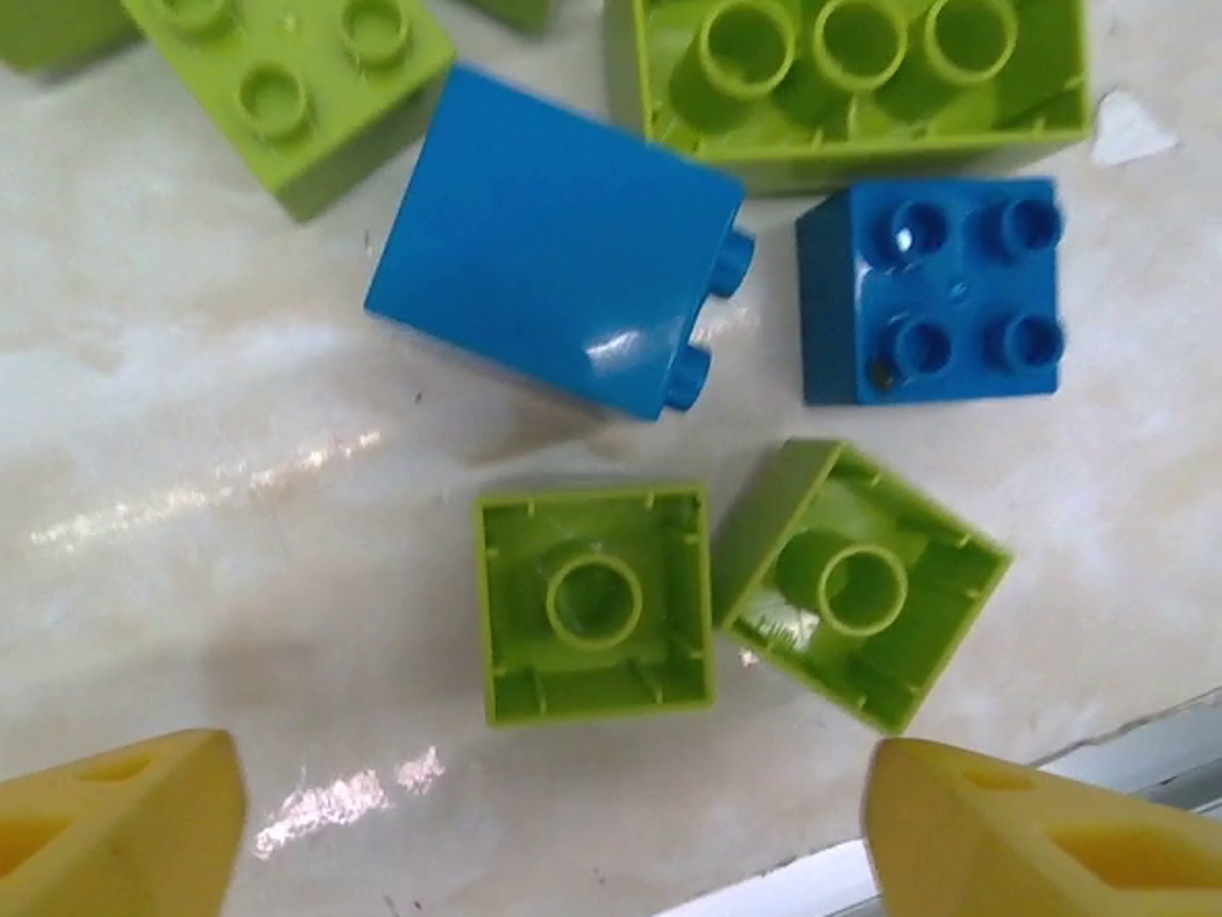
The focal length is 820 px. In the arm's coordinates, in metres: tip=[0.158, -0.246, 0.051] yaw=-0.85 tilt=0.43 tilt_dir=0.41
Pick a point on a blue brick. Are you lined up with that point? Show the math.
Blue brick: at (552, 244)
Where the gripper would land: (537, 728)
Error right in the image ≈ 0.001 m
Error up in the image ≈ 0.063 m
Image right, in the arm's axes = (cos(yaw), sin(yaw)) = (cos(-0.85), sin(-0.85)) = (0.660, -0.751)
Image up, in the arm's axes = (-sin(yaw), cos(yaw)) = (0.751, 0.660)
Move = error right · image right + error up · image up = 0.001 · (0.660, -0.751) + 0.063 · (0.751, 0.660) = (0.048, 0.041) m
New position = tip + move = (0.158, -0.246) + (0.048, 0.041) = (0.206, -0.205) m
Distance to move = √(0.048² + 0.041²) = 0.063 m
Lined up (within 0.02 m)? 0.063 ≥ 0.02, so no
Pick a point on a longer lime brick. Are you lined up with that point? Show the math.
Longer lime brick: at (853, 71)
Where the gripper would land: (537, 728)
Error right in the image ≈ 0.046 m
Error up in the image ≈ 0.094 m
Image right, in the arm's axes = (cos(yaw), sin(yaw)) = (cos(-0.85), sin(-0.85)) = (0.660, -0.751)
Image up, in the arm's axes = (-sin(yaw), cos(yaw)) = (0.751, 0.660)
Move = error right · image right + error up · image up = 0.046 · (0.660, -0.751) + 0.094 · (0.751, 0.660) = (0.101, 0.027) m
New position = tip + move = (0.158, -0.246) + (0.101, 0.027) = (0.259, -0.219) m
Distance to move = √(0.101² + 0.027²) = 0.105 m
Lined up (within 0.02 m)? 0.105 ≥ 0.02, so no
